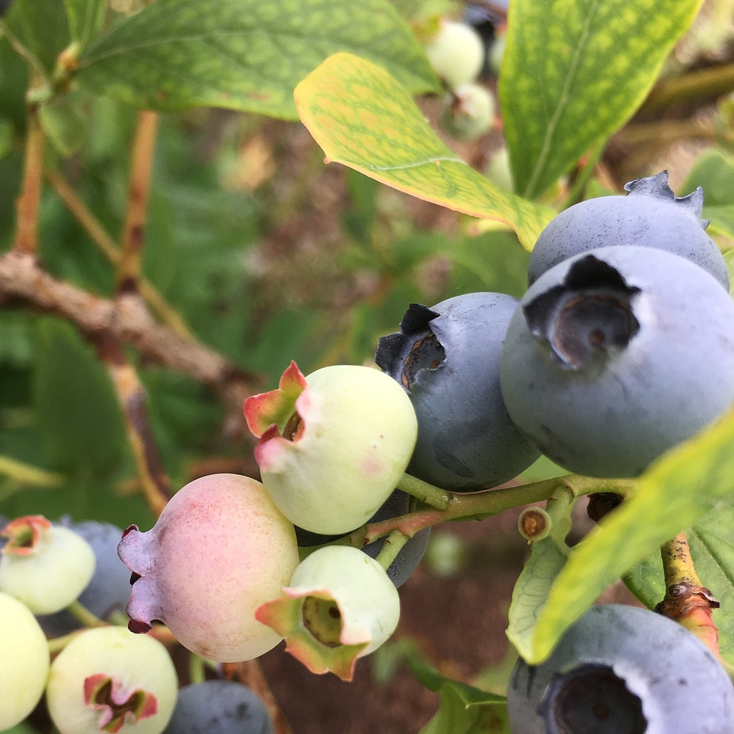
How far should the jaws open to grab the unripe green blueberry near 211,566, in meters?
0.012 meters

Please compute the straight-line distance between the ripe blue blueberry near 626,719 and the unripe green blueberry near 211,566.
[A] 0.056 meters
[B] 0.029 meters
[B]

From the camera, how far is the unripe green blueberry near 211,566?
[A] 0.125 meters
[B] 0.077 meters
[B]

distance from camera to the green leaf near 400,143?
[A] 0.092 meters
[B] 0.056 meters
[A]

